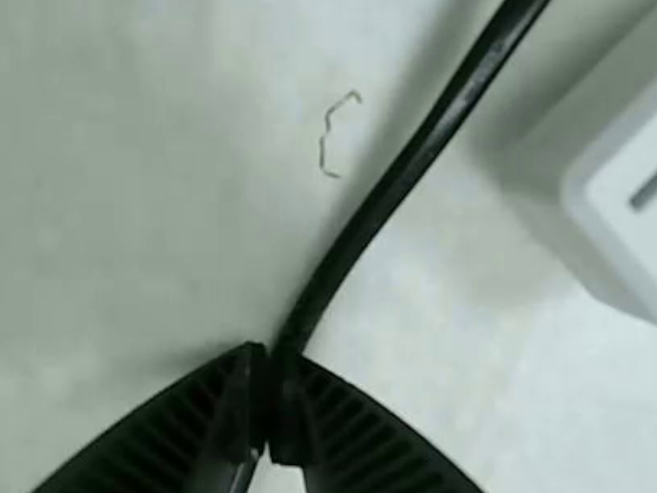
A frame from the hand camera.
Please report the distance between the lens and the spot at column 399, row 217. Approximately 115 mm.
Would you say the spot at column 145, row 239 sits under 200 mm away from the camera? Yes.
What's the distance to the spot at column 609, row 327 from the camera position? Approximately 124 mm.
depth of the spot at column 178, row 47 Approximately 104 mm.
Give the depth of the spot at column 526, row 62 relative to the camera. Approximately 108 mm.
